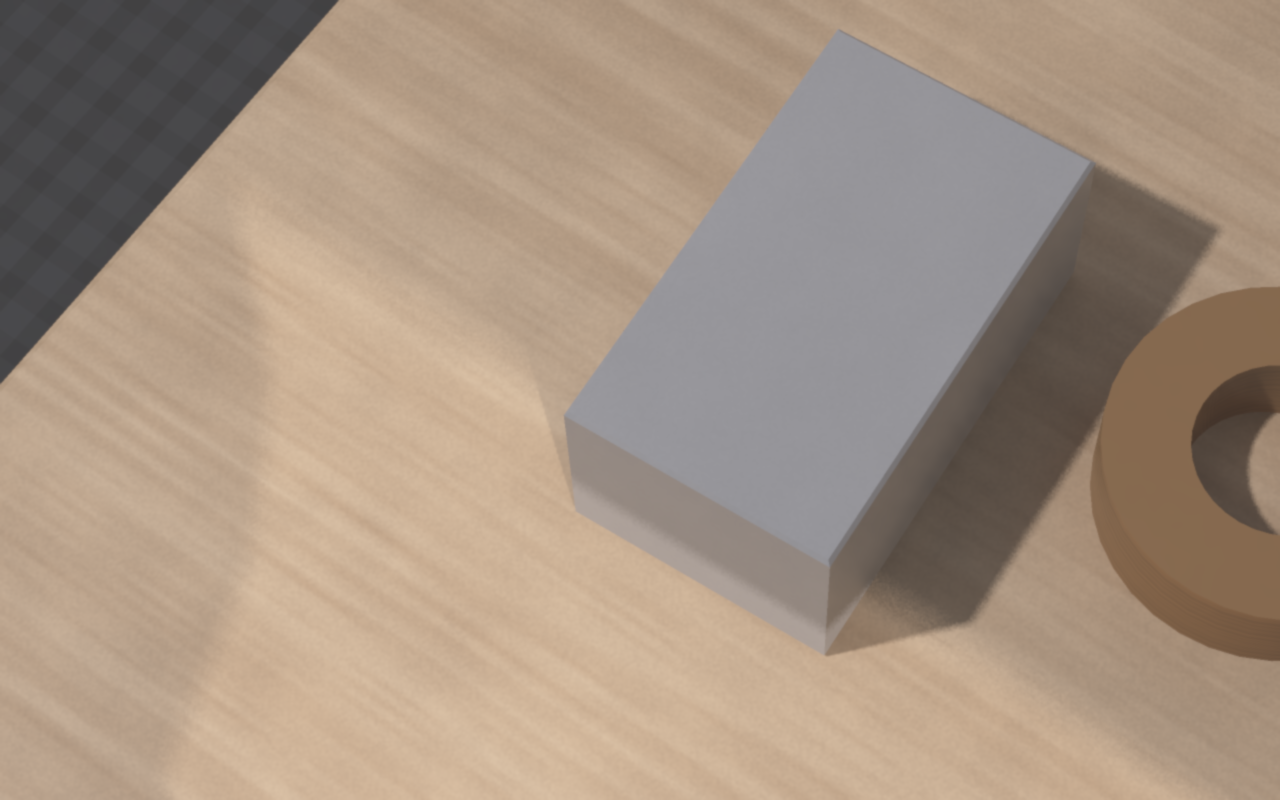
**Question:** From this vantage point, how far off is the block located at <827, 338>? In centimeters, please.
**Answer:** 51.7 cm

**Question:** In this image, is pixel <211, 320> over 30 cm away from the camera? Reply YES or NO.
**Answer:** YES

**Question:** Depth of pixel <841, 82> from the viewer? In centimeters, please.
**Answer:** 53.8 cm

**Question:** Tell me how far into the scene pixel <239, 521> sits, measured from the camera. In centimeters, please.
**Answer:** 55.2 cm

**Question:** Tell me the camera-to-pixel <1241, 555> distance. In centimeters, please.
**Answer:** 52.3 cm

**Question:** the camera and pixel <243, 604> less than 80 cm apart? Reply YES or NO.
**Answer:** YES

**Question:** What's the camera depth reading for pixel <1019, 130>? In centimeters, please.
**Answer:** 53.3 cm

